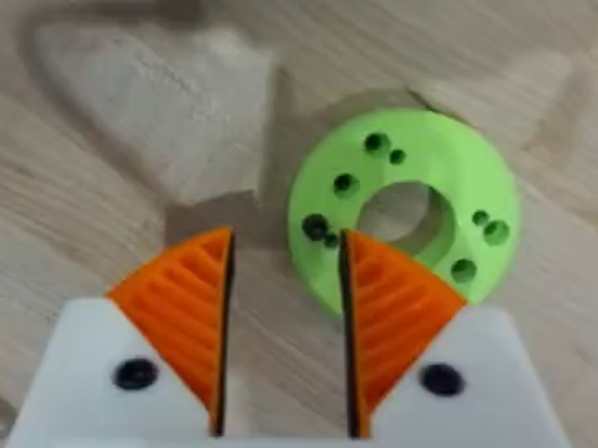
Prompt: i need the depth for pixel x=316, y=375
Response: That's 26.6 centimetres.

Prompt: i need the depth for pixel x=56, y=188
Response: That's 23.5 centimetres.

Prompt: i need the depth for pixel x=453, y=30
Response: That's 22.6 centimetres.

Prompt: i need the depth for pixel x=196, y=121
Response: That's 23.1 centimetres.

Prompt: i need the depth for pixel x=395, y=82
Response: That's 23.1 centimetres.

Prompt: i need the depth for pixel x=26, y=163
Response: That's 23.2 centimetres.

